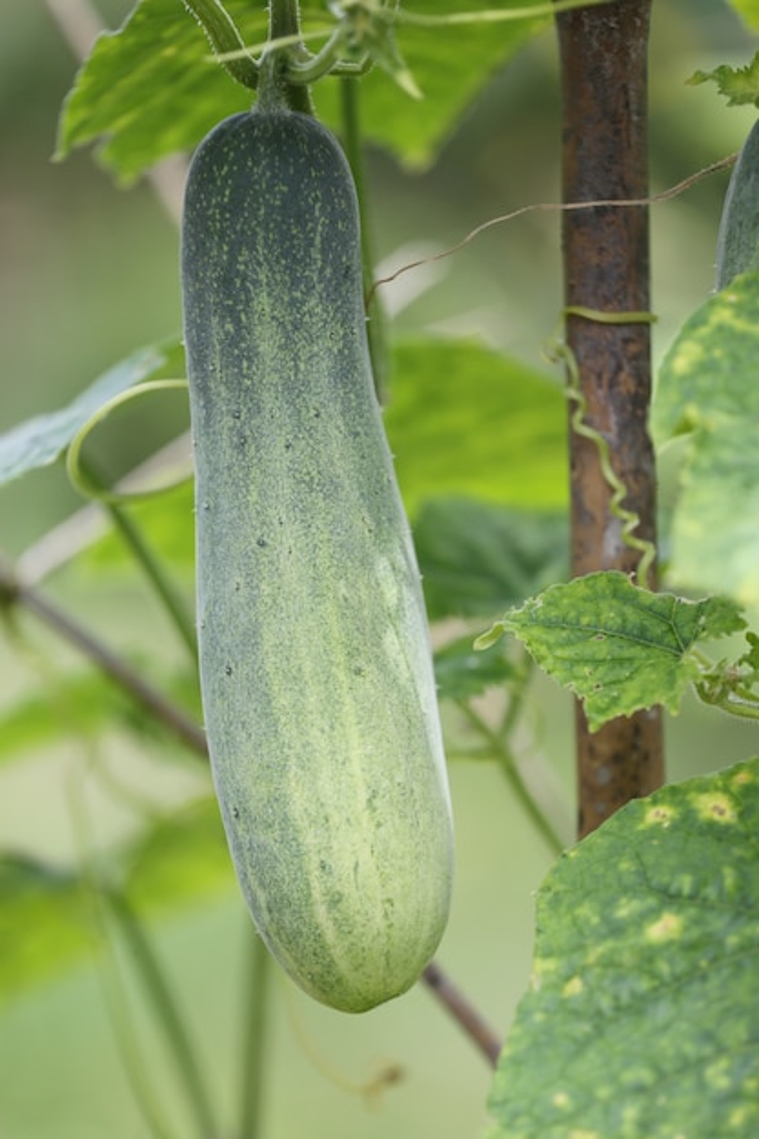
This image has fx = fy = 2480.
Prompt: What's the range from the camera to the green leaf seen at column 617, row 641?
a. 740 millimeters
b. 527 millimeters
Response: b. 527 millimeters

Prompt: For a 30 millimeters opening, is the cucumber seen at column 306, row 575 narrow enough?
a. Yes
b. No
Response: b. No

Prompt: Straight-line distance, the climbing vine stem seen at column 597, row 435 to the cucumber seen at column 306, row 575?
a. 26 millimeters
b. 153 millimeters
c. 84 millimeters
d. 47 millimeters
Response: c. 84 millimeters

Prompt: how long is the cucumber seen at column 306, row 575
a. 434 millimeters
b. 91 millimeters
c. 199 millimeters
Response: c. 199 millimeters

